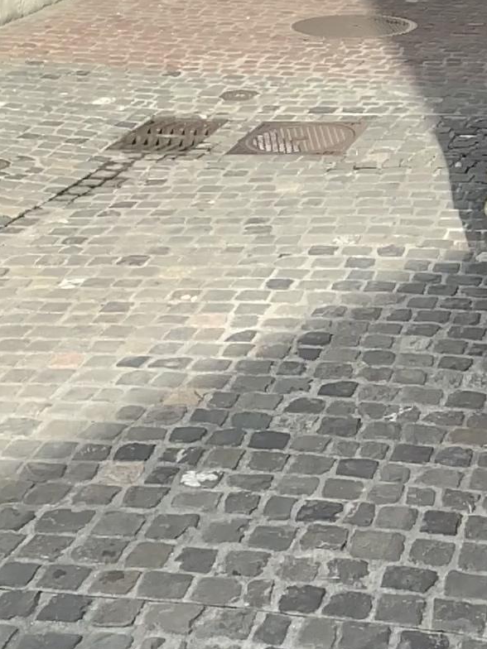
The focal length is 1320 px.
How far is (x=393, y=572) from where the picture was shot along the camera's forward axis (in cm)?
254

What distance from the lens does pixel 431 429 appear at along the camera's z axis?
3079 mm

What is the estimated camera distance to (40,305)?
13.3ft

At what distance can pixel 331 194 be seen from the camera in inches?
185

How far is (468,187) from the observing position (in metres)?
4.55

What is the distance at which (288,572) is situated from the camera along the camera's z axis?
2.56 metres

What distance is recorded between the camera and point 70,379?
3501mm

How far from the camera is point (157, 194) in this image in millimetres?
4973

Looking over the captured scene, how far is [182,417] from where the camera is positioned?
10.6 feet

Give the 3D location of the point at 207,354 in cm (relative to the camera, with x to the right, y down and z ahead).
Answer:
(-10, 8, 356)
